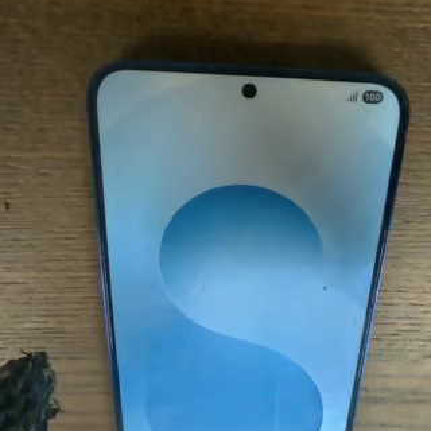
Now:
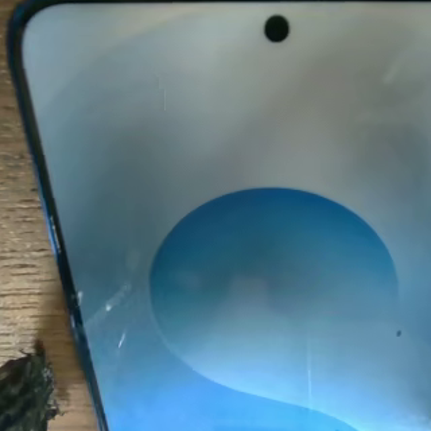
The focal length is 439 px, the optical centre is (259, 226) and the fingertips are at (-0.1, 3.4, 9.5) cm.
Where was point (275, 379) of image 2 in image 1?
[242, 323]
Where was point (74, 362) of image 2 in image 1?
[96, 314]
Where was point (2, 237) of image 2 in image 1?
[56, 216]
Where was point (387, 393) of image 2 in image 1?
[318, 335]
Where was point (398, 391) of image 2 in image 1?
[325, 333]
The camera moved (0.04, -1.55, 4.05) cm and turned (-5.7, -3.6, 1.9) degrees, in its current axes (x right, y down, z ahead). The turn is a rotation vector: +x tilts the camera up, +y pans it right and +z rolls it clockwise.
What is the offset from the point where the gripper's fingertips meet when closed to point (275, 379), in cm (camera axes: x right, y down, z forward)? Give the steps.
In image 1: (242, 323)
Lens distortion: small
With the camera's turn undone = (242, 323) rotated by (5.7, 3.6, -1.9) degrees = (272, 278)
Parallax in y = 278 - 379 = -101 px
Pixels from centre = 278 - 226 = 52 px
Depth = (focal length * move down - pixels from centre * move ahead) / parallax = (439 * (-1.55) - 52 * 4.05) / (-101) = (-680.45 - 210.6) / (-101) = -891.05 / (-101) = 8.8 cm
Right of the camera = (x - centre x) * depth / focal length = (275 - 259) * 8.8 / 439 = 0.3 cm
Down from the camera = (y - centre y) * depth / focal length = (379 - 226) * 8.8 / 439 = 3.1 cm
Offset = (right, down, depth) - fingertips = (0.3, 3.1, 8.8) - (-0.1, 3.4, 9.5) = (0.4, -0.3, -0.7) cm
Between the fingers? yes
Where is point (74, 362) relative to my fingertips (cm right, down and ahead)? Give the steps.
In image 1: (96, 314)
Lens distortion: small
With the camera's turn undone = (96, 314) rotated by (5.7, 3.6, -1.9) degrees = (131, 273)
Parallax in y = 273 - 362 = -89 px
Pixels from centre = 273 - 226 = 47 px
Depth = (focal length * move down - pixels from centre * move ahead) / parallax = (439 * (-1.55) - 47 * 4.05) / (-89) = (-680.45 - 190.35) / (-89) = -870.8 / (-89) = 9.8 cm
Right of the camera = (x - centre x) * depth / focal length = (74 - 259) * 9.8 / 439 = -4.1 cm
Down from the camera = (y - centre y) * depth / focal length = (362 - 226) * 9.8 / 439 = 3.0 cm
Offset = (right, down, depth) - fingertips = (-4.1, 3.0, 9.8) - (-0.1, 3.4, 9.5) = (-4.0, -0.4, 0.3) cm
Between the fingers? maybe
